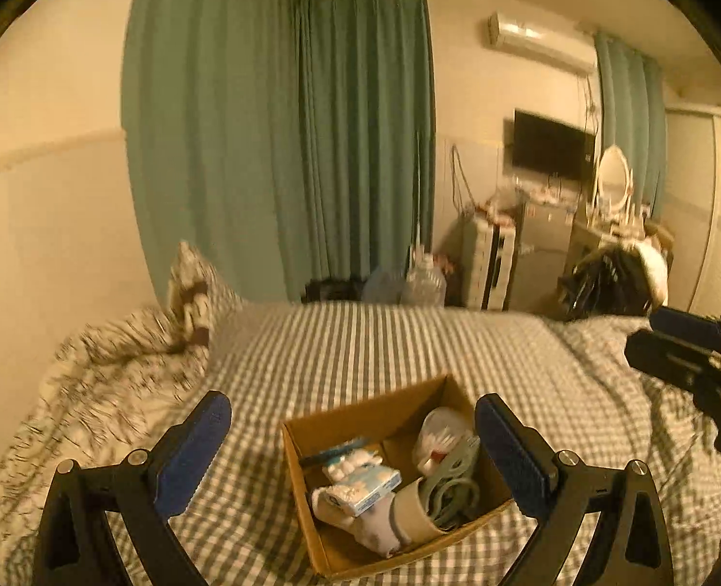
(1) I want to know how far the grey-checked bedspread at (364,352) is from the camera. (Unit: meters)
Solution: 0.55 meters
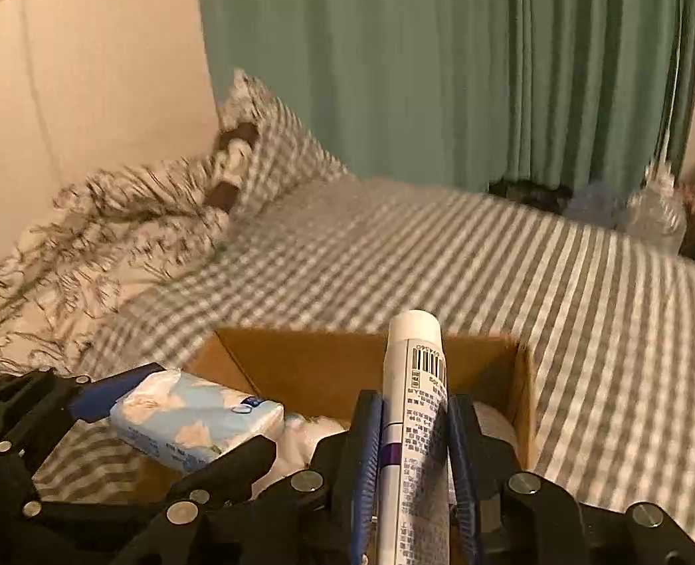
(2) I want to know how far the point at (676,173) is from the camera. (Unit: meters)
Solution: 1.41 meters
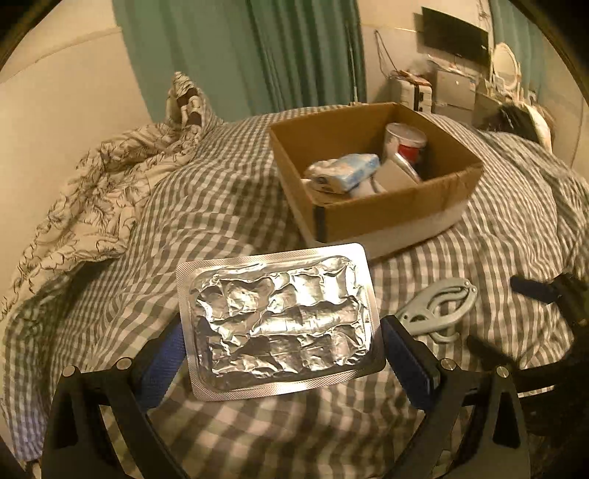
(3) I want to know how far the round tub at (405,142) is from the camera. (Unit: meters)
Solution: 0.24 meters
